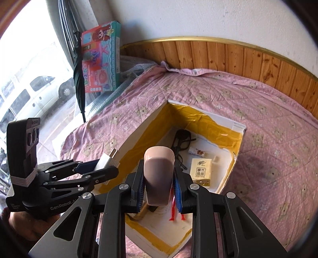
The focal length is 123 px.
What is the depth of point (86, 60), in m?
0.63
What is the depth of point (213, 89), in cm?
48.9
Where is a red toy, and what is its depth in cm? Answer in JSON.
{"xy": [173, 210], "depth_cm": 24.8}
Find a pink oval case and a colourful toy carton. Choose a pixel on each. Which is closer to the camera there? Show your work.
Pink oval case: pixel (158, 176), depth ≈ 9.5 cm
Colourful toy carton: pixel (101, 57), depth ≈ 61.8 cm
Compare the depths: 9.5 < 61.8
Closer to the camera: pink oval case
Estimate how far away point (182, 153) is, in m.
0.35
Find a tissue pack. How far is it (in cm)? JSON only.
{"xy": [201, 169], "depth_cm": 28.1}
